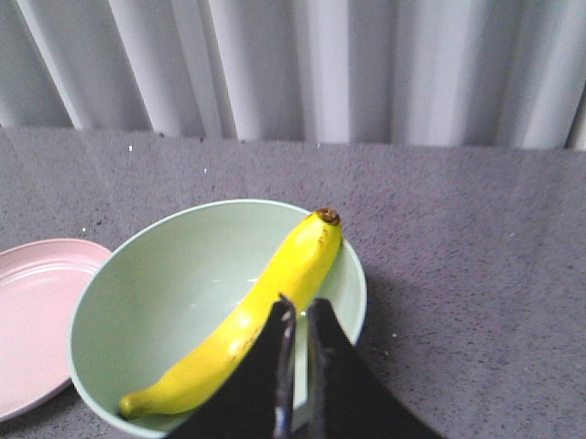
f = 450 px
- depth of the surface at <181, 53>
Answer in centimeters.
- I'd estimate 62.0 centimeters.
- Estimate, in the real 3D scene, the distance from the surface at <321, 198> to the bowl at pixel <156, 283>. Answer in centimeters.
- It comes to 22.6 centimeters.
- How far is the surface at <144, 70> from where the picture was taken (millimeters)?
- Its depth is about 630 millimeters.
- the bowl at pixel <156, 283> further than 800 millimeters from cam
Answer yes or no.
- No.
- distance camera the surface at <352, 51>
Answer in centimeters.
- 53.9 centimeters from the camera.
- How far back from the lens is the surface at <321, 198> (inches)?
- Its depth is about 20.6 inches.
